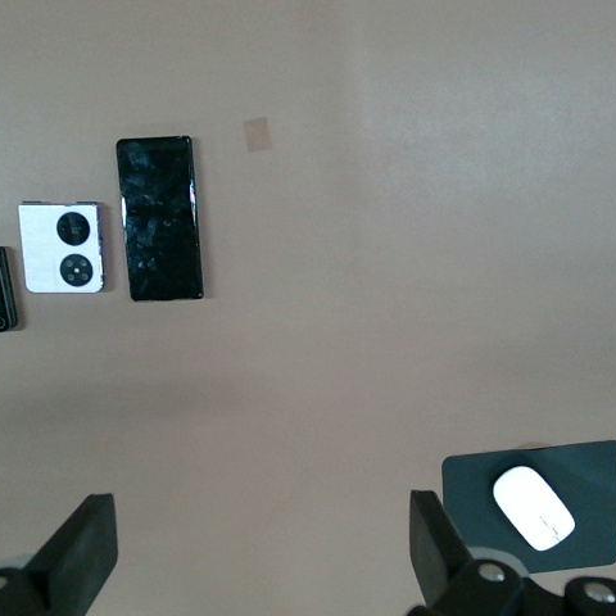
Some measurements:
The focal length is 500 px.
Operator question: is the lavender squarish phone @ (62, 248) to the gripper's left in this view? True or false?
true
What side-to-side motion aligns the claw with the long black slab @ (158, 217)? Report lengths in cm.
left 12.5 centimeters
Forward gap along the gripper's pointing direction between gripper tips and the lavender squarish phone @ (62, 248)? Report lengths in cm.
32.3 centimeters
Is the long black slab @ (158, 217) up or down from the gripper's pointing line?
up
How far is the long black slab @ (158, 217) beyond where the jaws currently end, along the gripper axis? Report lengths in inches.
13.0 inches
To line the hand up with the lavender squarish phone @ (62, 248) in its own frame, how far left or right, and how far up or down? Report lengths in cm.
left 21.6 centimeters, then up 9.7 centimeters
